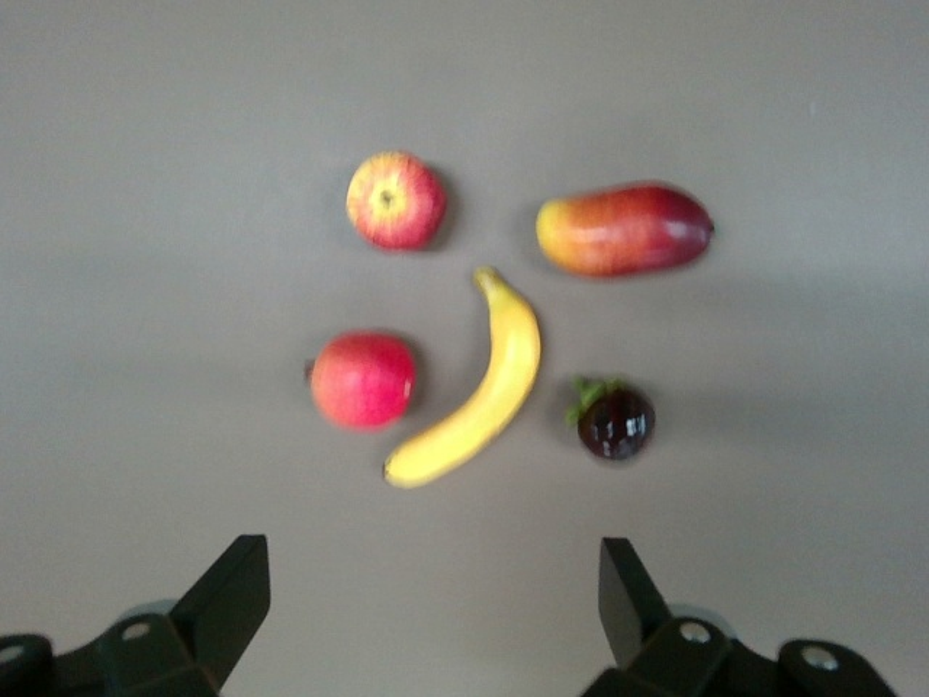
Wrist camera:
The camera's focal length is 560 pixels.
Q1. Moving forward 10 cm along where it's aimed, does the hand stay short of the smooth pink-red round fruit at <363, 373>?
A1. Yes.

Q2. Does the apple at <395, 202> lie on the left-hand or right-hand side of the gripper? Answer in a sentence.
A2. Relative to the gripper, the apple at <395, 202> is on the left.

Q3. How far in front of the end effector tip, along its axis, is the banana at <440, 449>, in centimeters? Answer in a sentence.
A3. Projected onto the approach axis, the distance from the fingertips to the banana at <440, 449> comes to 28.2 cm.

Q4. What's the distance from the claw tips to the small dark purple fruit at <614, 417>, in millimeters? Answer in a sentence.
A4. The small dark purple fruit at <614, 417> is located 276 mm from the end effector's fingertips.

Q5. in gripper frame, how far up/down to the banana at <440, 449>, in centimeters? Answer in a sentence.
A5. In the gripper's frame, the vertical correction needed to align with the banana at <440, 449> is 3.8 cm down.

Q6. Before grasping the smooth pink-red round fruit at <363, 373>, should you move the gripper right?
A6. No.

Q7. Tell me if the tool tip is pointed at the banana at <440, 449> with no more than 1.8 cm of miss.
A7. No.

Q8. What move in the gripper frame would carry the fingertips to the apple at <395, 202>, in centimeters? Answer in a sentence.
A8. Using the gripper's own axes, the move from the fingertips to the apple at <395, 202> is 4.1 cm left, 14.8 cm up and 24.1 cm forward.

